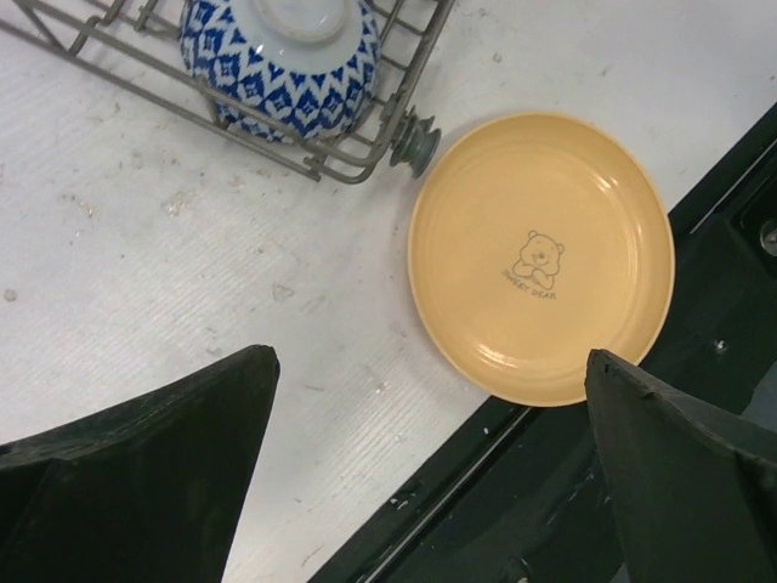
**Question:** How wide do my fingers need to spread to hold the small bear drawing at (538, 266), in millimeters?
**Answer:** Looks like 31 millimeters.

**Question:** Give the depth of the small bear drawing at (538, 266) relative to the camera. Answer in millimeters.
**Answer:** About 378 millimeters.

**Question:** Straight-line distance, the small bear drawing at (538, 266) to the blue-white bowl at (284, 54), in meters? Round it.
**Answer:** approx 0.21 meters

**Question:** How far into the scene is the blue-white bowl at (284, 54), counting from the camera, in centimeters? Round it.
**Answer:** Roughly 27 centimeters from the viewpoint.

